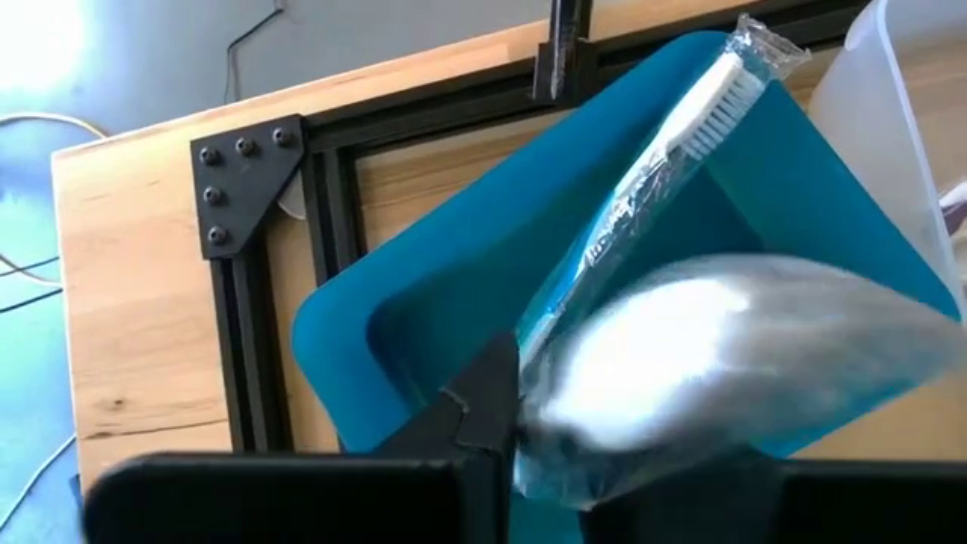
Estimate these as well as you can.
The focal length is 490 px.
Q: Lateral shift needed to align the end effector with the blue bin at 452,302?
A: Should be 2.6 centimetres left.
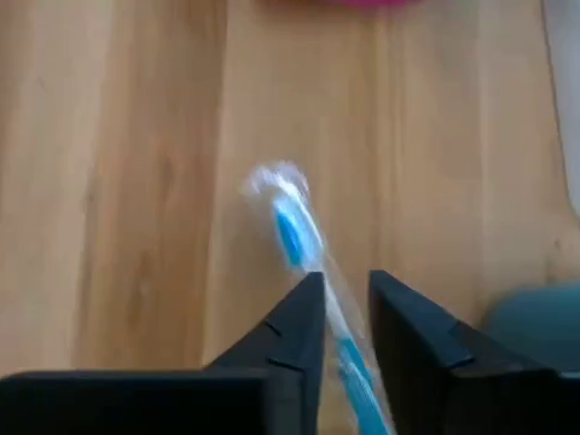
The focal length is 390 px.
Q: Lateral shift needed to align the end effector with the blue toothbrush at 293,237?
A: Should be 1.9 centimetres left.
